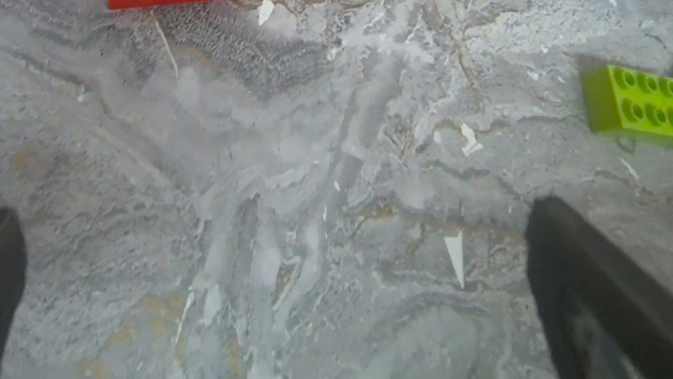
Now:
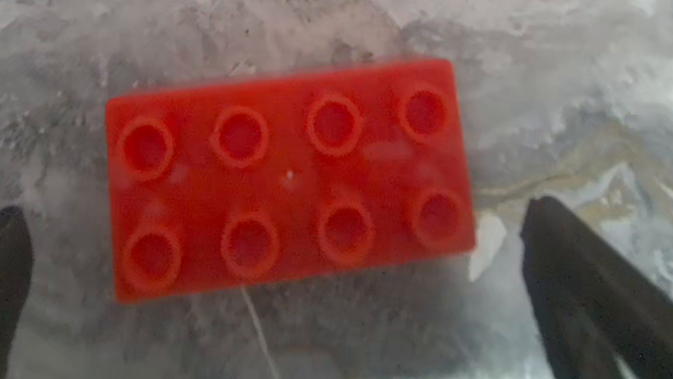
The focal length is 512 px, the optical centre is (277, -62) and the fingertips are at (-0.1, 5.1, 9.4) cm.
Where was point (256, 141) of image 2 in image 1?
out of view
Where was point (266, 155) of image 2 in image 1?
out of view
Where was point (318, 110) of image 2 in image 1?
out of view
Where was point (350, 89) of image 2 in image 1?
out of view
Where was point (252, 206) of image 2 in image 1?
out of view
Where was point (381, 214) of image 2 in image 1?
out of view
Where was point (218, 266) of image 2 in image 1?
out of view
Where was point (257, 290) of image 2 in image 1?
[167, 13]
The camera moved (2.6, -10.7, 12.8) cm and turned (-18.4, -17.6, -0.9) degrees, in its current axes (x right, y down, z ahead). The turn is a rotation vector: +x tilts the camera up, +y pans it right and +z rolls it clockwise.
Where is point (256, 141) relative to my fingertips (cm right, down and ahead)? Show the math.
Same point in image 1: out of view, so can't triangulate
Depth by eye ≈ 8.9 cm
Right of the camera ≈ -0.4 cm
Down from the camera ≈ 3.3 cm
From the fingertips = (right, down, depth) - fingertips = (-0.4, 3.3, 8.9) - (-0.1, 5.1, 9.4) = (-0.3, -1.8, -0.5) cm
Between the fingers? no
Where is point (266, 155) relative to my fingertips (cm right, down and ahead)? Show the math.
Same point in image 1: out of view, so can't triangulate
Depth by eye ≈ 8.9 cm
Right of the camera ≈ -0.2 cm
Down from the camera ≈ 3.5 cm
From the fingertips = (right, down, depth) - fingertips = (-0.2, 3.5, 8.9) - (-0.1, 5.1, 9.4) = (-0.1, -1.6, -0.5) cm
Between the fingers? maybe
